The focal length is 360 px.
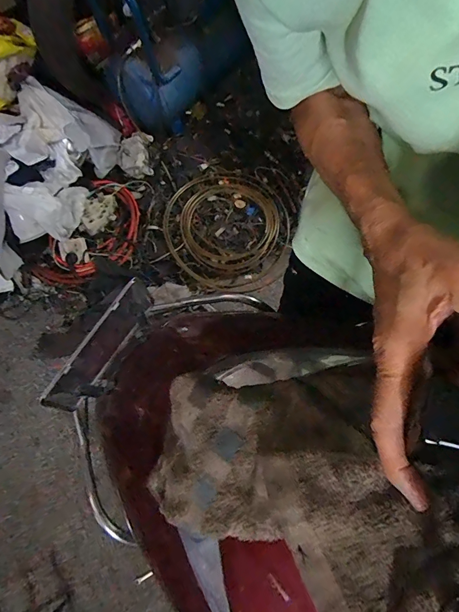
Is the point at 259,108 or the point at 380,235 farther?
the point at 259,108

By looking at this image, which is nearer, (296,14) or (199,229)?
(296,14)

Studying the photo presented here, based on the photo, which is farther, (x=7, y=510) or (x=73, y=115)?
(x=73, y=115)

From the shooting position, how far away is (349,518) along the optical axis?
0.788 ft

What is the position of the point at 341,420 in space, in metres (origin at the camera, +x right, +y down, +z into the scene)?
(0.089, 0.091, 0.290)

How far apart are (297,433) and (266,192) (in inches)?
45.91

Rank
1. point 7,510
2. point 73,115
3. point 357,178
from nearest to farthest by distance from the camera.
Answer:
point 357,178 → point 7,510 → point 73,115

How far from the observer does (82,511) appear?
1.054 m

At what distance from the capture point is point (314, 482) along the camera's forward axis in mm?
254

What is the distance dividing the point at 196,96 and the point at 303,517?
1.483m

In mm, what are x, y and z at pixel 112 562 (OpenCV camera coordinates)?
(-323, 711, 1010)

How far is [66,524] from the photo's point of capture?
3.426 ft

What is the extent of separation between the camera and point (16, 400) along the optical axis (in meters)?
1.138

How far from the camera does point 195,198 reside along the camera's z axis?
130.4cm

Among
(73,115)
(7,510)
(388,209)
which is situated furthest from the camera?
(73,115)

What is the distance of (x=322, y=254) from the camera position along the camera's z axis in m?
0.390

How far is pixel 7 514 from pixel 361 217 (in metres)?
1.249

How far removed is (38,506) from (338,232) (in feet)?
3.779

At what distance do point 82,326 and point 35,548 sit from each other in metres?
0.638

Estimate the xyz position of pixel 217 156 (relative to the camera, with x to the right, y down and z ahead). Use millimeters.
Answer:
(-44, -567, 1383)

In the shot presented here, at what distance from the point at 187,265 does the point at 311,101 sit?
0.961m

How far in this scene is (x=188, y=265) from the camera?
124.4 centimetres

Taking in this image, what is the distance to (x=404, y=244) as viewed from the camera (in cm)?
20.6
